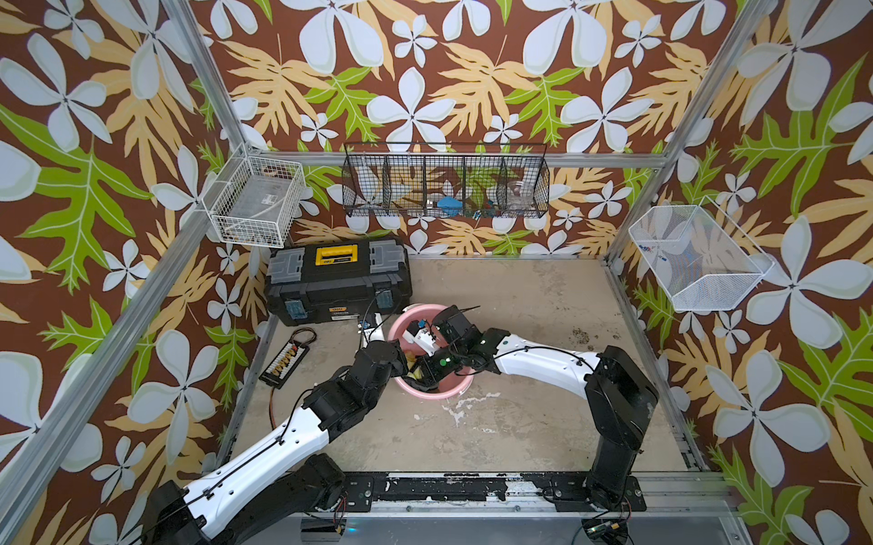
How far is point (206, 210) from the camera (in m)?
0.740
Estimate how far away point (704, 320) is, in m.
0.833
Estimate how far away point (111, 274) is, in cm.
55.5
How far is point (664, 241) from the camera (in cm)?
98.4
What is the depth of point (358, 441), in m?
0.833
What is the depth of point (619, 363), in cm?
49.3
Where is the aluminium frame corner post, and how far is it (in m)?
(706, 95), 0.812 m
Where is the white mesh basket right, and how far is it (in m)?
(703, 261), 0.829 m
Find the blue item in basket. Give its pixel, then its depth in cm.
(449, 205), 96.2 cm
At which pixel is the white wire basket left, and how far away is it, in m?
(255, 200), 0.870 m
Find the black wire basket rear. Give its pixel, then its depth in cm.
(426, 179), 98.9 cm
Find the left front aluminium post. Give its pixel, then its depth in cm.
(89, 379), 49.4 cm
